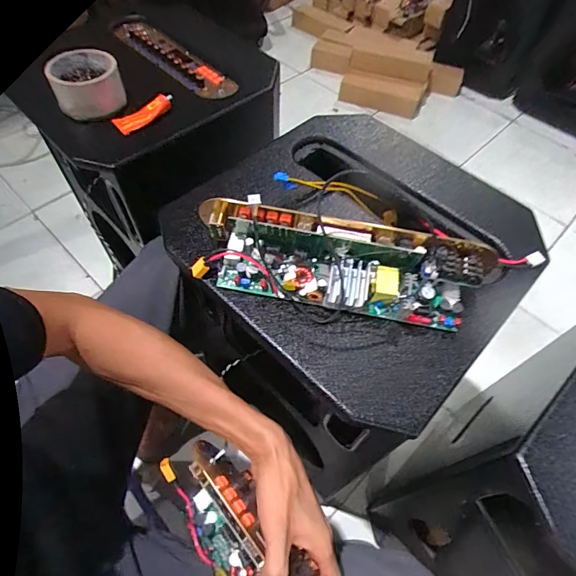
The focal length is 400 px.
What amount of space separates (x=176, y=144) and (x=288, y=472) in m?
0.42

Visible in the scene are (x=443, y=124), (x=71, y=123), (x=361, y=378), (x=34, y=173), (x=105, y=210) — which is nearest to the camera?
(x=361, y=378)

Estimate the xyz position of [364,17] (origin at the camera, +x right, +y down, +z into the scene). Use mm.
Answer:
(307, -1085, 1620)

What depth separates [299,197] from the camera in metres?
0.49

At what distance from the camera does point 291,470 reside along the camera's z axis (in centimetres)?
36.1

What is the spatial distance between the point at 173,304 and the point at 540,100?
1668mm

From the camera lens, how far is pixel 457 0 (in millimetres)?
1519

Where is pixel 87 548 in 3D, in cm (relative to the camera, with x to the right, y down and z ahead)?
(-21.5, 27.9, 43.2)

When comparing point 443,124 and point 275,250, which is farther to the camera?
point 443,124

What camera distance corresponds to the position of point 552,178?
137.2cm

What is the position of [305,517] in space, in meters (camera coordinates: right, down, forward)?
(0.015, 0.197, 0.346)

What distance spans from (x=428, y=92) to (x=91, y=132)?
1392 mm

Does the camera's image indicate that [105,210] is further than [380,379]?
Yes

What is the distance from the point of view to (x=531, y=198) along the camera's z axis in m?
1.32

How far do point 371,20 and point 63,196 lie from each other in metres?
1.35

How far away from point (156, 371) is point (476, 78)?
1728 mm

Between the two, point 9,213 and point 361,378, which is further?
point 9,213

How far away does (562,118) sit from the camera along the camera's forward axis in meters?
1.55

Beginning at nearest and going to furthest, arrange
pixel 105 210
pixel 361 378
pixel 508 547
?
pixel 361 378
pixel 508 547
pixel 105 210

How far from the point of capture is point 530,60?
1.51 m

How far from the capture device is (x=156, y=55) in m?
0.62

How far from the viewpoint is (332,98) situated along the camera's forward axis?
1.52 metres

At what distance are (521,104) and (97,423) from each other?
1816 millimetres
